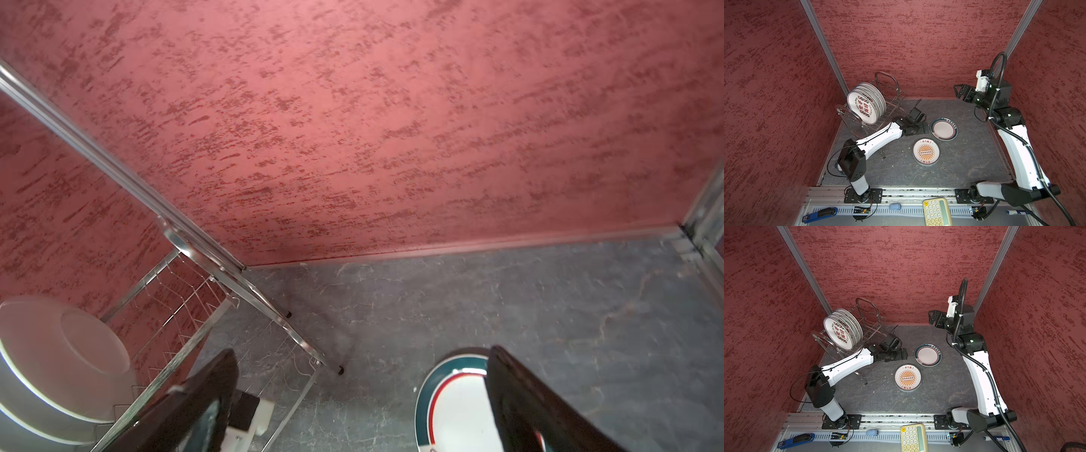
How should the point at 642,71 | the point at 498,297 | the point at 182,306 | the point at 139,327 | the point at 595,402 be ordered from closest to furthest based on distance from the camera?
the point at 642,71
the point at 595,402
the point at 498,297
the point at 139,327
the point at 182,306

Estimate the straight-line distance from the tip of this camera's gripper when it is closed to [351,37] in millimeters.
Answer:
395

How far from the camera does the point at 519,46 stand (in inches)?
13.11

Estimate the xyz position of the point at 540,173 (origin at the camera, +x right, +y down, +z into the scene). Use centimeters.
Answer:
(32.7, -7.8, 45.7)

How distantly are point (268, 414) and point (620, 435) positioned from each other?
18.25 inches

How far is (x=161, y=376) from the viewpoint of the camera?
304mm

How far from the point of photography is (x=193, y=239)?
2.721ft

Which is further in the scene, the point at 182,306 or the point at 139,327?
the point at 182,306

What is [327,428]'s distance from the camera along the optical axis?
493mm

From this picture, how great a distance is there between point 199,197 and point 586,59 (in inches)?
33.22

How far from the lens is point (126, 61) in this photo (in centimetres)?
45.7

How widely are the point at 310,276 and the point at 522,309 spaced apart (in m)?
0.54

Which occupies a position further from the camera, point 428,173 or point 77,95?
point 77,95

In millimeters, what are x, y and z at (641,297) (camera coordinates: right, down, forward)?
(470, 121, 422)

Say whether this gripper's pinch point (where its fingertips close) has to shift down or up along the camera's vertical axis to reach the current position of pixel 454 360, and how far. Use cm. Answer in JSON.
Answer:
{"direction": "down", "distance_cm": 18.8}

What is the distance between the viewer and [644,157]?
0.41 metres

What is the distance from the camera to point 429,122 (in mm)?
427

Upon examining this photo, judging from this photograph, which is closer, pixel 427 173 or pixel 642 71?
pixel 642 71

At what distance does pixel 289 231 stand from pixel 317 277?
0.15 m

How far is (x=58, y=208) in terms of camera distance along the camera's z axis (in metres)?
0.58

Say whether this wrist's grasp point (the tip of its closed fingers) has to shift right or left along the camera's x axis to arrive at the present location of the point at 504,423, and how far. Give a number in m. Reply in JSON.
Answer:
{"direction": "right", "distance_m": 0.048}

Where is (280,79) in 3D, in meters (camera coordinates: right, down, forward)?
(-0.128, -0.218, 0.423)

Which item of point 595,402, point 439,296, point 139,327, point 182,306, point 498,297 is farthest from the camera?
point 182,306

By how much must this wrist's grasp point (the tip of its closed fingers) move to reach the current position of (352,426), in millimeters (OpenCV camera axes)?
(-8, 313, 385)

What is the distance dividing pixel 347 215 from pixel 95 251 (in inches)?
24.81

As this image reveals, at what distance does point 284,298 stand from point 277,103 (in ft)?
1.71

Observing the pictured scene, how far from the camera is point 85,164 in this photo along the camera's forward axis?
636 mm
